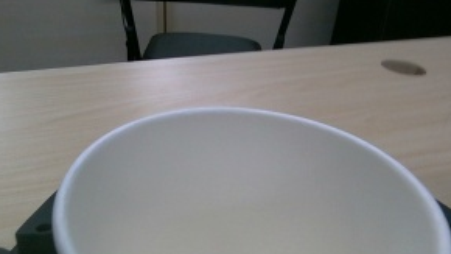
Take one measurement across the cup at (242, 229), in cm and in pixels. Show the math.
Physical size ≈ 7.2 cm
Endpoints: (53, 229), (448, 229)
Size in the image = 448 - 53 = 395 px
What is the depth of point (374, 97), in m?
0.324
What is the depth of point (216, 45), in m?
1.100
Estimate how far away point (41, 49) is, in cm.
131.5
